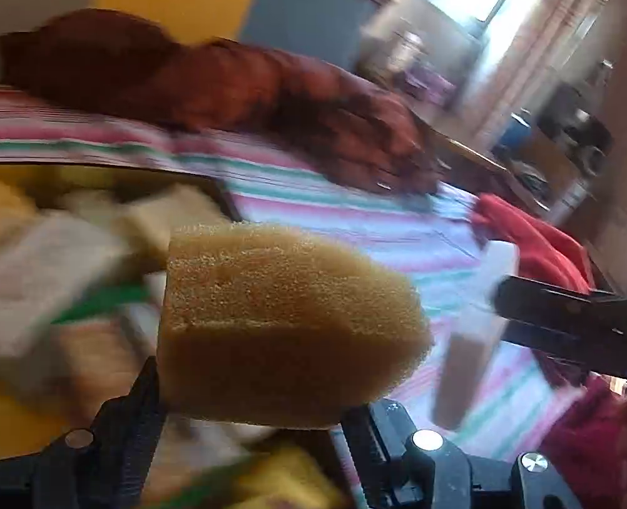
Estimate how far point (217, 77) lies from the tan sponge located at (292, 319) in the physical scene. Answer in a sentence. The distance separating the tan sponge located at (292, 319) and point (217, 77) is roughly 14.9 in.
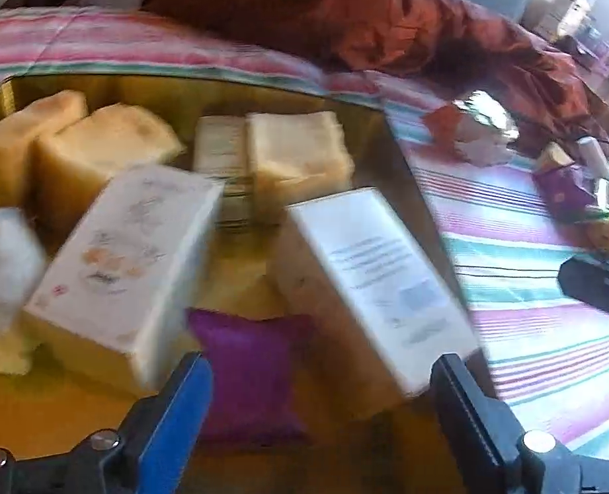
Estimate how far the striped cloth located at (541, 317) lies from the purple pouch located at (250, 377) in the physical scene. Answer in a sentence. The distance separating the purple pouch located at (250, 377) and the striped cloth located at (541, 317) is roughly 9.4 in.
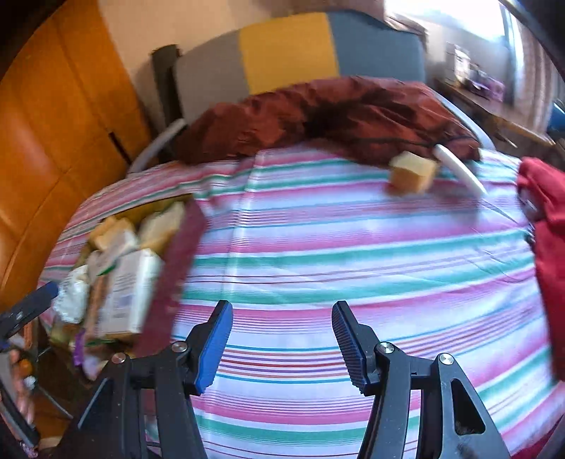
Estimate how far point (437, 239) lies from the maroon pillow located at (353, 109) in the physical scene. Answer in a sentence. The distance separating the maroon pillow located at (353, 109) and point (437, 239) is roughly 10.3 in.
